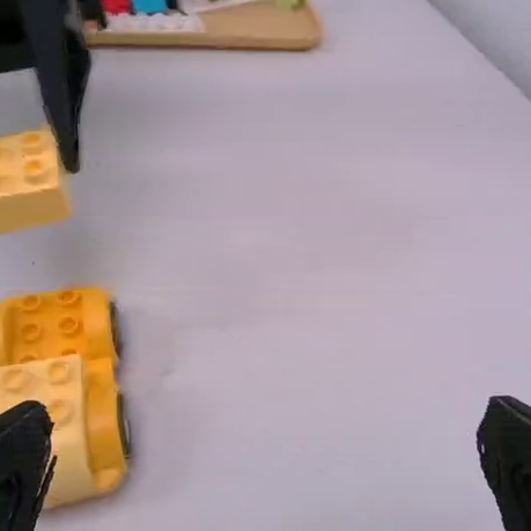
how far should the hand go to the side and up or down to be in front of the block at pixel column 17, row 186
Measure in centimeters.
left: 8.8 / up: 2.6

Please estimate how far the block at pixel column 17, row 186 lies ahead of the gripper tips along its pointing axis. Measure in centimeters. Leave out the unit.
8.4

